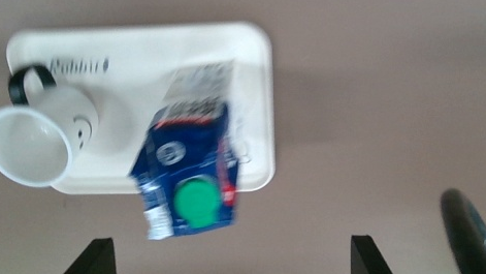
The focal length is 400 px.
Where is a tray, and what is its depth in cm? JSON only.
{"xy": [125, 66], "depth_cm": 47.2}
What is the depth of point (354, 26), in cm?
44.4
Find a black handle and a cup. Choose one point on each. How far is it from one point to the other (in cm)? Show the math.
Black handle: pixel (17, 80), depth ≈ 44.6 cm
Cup: pixel (33, 141), depth ≈ 45.0 cm
Difference in the image plane ≈ 7.1 cm
Depth difference = 45.0 − 44.6 = 0.4 cm
Total distance = √(difference in the image plane² + depth difference²) = √(7.1² + 0.4²) = 7.1 cm
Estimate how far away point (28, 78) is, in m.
0.46
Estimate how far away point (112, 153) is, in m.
0.52
